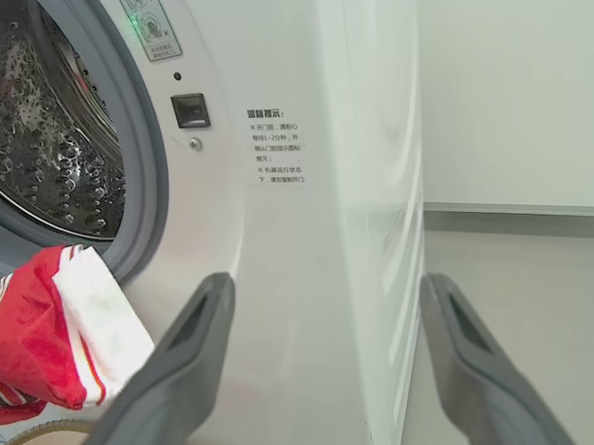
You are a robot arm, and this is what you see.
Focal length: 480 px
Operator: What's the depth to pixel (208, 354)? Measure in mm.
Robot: Pixel (208, 354) is at a depth of 86 mm.
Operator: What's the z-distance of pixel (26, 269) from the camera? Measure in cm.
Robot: From where the picture was taken, pixel (26, 269) is about 40.0 cm away.
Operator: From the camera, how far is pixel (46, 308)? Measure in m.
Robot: Measured from the camera, pixel (46, 308) is 0.382 m away.
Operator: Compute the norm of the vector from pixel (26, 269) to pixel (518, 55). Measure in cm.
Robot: Between pixel (26, 269) and pixel (518, 55), the distance is 78.9 cm.
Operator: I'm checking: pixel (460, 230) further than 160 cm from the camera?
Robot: no
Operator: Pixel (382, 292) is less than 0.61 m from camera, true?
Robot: yes
